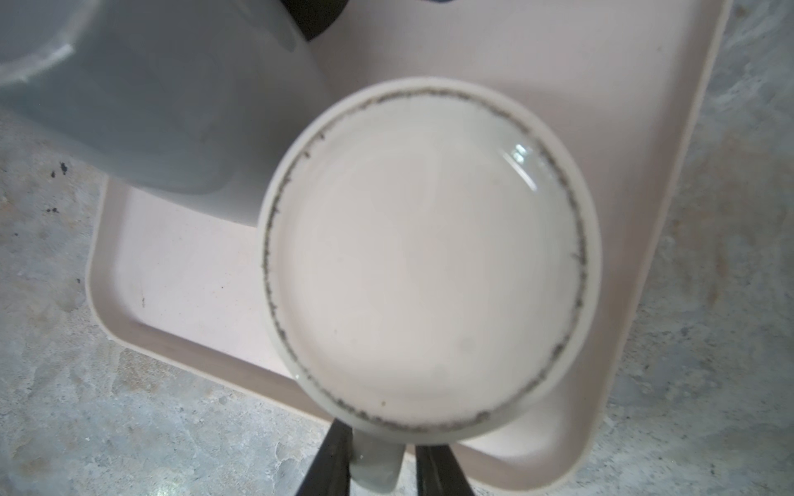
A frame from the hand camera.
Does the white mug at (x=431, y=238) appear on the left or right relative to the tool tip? right
